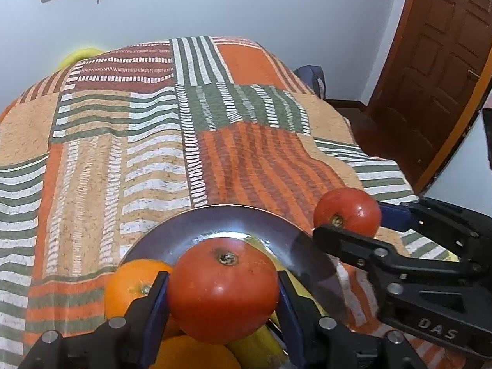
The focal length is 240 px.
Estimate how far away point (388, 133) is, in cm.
157.3
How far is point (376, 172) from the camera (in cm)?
30.0
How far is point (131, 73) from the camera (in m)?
0.35
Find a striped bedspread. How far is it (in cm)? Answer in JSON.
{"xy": [130, 137], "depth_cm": 29.5}
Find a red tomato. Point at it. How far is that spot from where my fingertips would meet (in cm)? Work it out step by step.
Where the fingertips would meet: at (223, 278), depth: about 13.1 cm
Red tomato: at (223, 287), depth: about 8.7 cm
Ahead = object depth - fingertip depth = 8.7 - 13.1 = -4.4 cm
Right of the fingertips: about 0.0 cm
Down from the fingertips: about -0.8 cm
Distance = sqrt(ahead^2 + right^2 + down^2) = sqrt((-4.4)^2 + 0.0^2 + (-0.8)^2) = 4.5 cm
